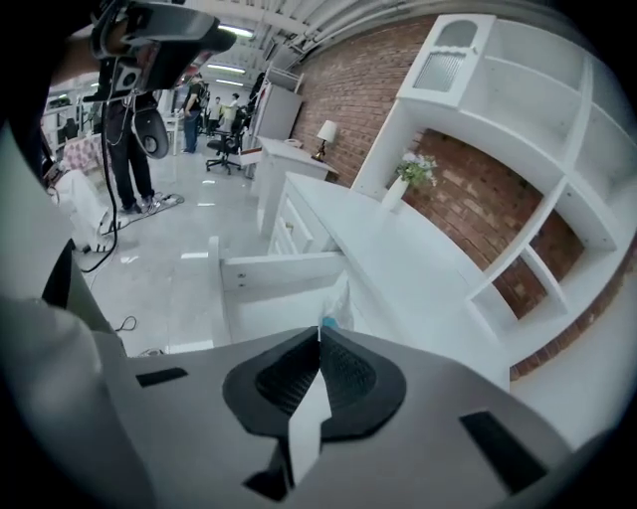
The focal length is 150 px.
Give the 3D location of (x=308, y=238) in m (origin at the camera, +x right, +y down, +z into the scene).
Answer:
(-0.037, -0.042, 0.435)

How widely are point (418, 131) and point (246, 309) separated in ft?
3.773

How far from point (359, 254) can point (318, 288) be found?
0.137 m

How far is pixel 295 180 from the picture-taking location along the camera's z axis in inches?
20.63

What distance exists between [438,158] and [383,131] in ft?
1.150

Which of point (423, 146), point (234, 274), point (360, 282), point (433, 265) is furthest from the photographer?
point (423, 146)

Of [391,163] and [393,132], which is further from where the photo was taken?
[391,163]

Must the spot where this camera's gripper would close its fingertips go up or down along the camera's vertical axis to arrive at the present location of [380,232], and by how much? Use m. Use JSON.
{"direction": "up", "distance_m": 0.118}

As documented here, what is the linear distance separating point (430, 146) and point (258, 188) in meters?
1.887

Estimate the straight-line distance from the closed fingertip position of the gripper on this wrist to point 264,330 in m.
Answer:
0.191

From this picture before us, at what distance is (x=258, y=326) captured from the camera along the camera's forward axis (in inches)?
9.70

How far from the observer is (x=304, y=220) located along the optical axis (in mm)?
469

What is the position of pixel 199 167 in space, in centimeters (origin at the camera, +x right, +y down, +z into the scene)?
(-205.2, -144.6, 193.1)

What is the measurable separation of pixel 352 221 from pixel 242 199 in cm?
177.5

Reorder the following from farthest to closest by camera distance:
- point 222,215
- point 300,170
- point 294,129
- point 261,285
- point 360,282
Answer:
point 294,129 → point 222,215 → point 300,170 → point 360,282 → point 261,285

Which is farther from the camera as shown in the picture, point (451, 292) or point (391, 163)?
point (391, 163)

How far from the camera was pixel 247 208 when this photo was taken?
5.296 ft

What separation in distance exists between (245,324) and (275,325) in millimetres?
55

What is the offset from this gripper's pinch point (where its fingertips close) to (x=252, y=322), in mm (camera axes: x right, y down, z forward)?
(-118, 76, 140)

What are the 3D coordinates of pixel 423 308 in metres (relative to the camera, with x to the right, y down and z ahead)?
(0.210, 0.115, 0.260)

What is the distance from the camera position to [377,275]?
0.899ft

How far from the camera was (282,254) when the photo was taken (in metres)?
0.648

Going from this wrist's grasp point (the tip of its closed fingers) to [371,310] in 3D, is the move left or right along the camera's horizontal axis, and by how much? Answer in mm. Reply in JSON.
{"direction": "right", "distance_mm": 127}

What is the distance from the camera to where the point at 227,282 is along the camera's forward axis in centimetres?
25.0

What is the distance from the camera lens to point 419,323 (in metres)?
0.225

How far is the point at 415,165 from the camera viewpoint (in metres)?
0.550

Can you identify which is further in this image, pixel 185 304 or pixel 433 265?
pixel 185 304
